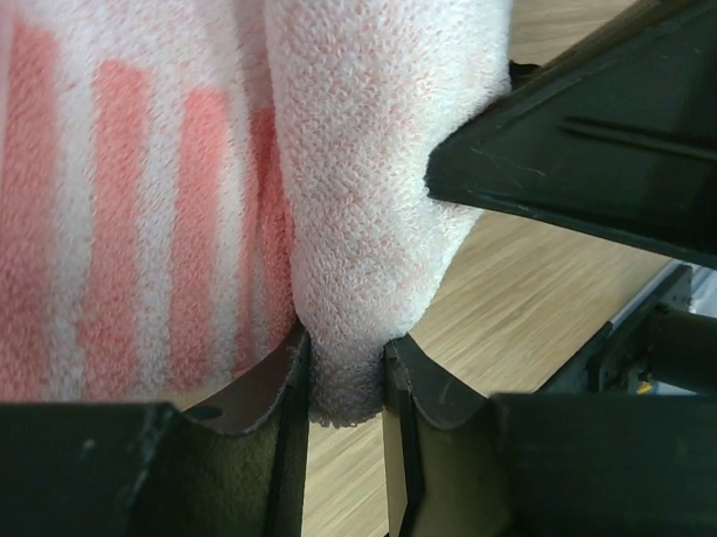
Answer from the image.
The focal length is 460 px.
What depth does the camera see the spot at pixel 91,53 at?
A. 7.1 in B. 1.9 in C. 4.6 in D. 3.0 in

C

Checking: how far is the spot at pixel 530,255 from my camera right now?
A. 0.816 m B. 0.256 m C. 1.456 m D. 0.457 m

B

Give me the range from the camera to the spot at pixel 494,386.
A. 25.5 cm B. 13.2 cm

A

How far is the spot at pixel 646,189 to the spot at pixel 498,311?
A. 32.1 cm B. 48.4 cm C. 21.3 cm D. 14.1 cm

D

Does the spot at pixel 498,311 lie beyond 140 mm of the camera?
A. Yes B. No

A

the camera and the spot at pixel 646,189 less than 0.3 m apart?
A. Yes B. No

A

